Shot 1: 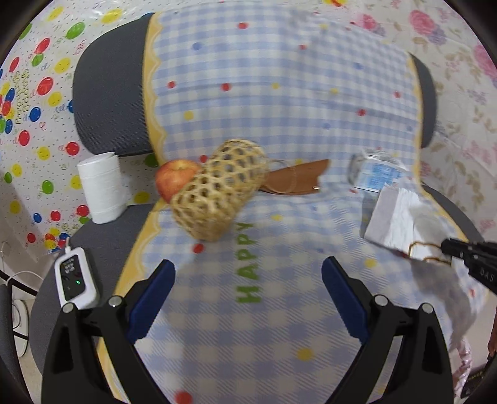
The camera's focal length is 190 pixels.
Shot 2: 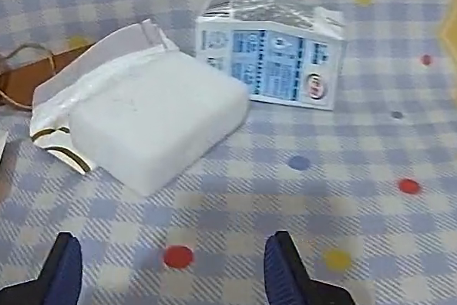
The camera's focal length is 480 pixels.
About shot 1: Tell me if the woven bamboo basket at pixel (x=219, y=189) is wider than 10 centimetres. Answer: No.
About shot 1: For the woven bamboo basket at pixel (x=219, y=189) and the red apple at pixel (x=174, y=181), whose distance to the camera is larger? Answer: The red apple.
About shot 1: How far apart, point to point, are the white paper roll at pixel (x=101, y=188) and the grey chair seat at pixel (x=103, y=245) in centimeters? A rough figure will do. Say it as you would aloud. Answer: Nine centimetres.
